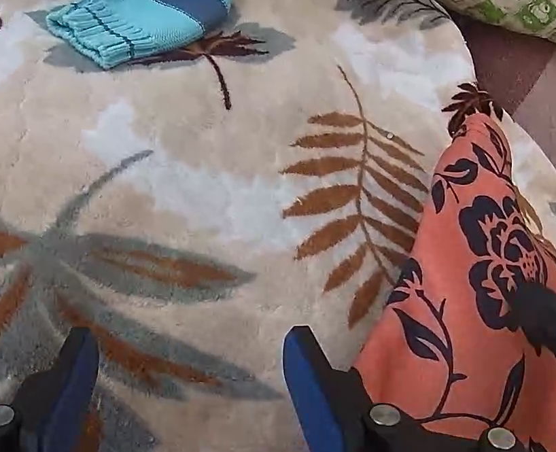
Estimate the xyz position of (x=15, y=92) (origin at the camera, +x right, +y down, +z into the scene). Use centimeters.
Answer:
(-12.5, -6.7, 16.7)

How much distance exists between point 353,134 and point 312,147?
3.9 centimetres

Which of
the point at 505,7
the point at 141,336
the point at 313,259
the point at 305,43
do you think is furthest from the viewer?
the point at 505,7

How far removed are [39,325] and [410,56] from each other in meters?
0.33

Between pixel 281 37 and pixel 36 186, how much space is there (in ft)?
0.63

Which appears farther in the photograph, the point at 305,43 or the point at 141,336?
the point at 305,43

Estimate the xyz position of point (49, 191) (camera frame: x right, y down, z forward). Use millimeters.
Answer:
(-91, -14, 148)

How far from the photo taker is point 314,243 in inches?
7.72

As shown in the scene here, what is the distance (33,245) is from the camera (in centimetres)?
13.4

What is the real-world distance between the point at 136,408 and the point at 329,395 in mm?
73

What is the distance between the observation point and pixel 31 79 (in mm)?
175

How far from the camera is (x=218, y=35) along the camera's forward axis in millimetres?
249

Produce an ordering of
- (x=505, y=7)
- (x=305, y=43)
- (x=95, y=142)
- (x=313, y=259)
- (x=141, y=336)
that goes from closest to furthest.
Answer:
1. (x=141, y=336)
2. (x=95, y=142)
3. (x=313, y=259)
4. (x=305, y=43)
5. (x=505, y=7)

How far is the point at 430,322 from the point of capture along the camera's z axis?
0.542ft

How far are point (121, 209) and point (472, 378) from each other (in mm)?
161

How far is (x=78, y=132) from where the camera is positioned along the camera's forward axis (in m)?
0.17

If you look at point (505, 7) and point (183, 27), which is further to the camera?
point (505, 7)

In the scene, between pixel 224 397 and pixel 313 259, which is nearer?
pixel 224 397

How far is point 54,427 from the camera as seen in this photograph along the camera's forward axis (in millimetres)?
68

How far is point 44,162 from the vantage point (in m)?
0.15

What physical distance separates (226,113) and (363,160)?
88mm

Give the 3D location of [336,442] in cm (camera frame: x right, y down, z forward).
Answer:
(1.4, 4.4, 7.8)

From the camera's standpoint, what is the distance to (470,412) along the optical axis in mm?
144
